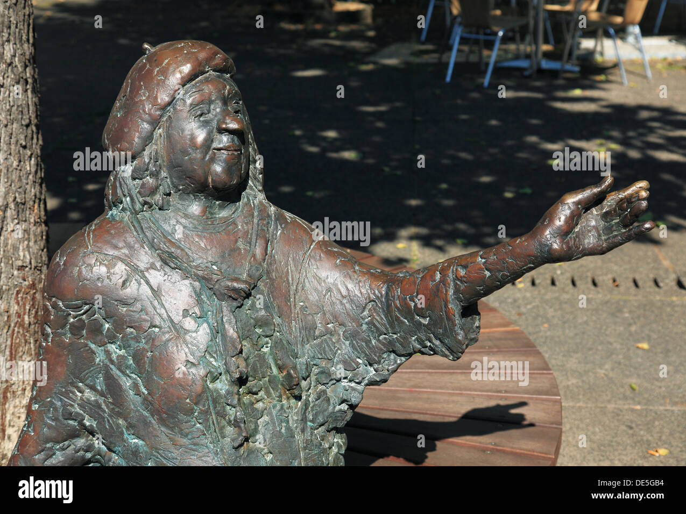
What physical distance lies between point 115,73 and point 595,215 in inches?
357

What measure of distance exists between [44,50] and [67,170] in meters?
4.73

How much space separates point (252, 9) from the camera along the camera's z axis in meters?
13.9

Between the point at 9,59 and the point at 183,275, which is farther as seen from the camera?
the point at 9,59

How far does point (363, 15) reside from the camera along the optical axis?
13188mm

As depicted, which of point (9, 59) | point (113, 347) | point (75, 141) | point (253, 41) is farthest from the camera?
point (253, 41)

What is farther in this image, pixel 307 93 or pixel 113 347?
pixel 307 93

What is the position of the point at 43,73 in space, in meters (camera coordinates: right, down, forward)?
(-3.88, -2.38, 10.01)

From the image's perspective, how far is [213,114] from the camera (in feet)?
6.96

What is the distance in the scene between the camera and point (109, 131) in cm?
213

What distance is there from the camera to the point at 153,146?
6.92 feet

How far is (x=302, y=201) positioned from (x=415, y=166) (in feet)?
4.30

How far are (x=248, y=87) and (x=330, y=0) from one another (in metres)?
4.64

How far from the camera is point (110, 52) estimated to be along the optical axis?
35.8ft

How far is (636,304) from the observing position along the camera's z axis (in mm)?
5310

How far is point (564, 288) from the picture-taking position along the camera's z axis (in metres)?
5.47

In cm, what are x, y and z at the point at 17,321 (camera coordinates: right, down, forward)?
(-130, 26, 308)

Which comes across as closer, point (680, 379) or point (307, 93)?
point (680, 379)

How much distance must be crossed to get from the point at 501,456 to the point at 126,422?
4.49 feet

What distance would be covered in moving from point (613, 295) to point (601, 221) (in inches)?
147

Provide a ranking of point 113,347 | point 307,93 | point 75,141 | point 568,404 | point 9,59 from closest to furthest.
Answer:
point 113,347 → point 9,59 → point 568,404 → point 75,141 → point 307,93

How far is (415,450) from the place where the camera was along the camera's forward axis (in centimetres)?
288

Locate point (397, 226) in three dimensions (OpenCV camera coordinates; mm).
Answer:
(443, -250, 6239)
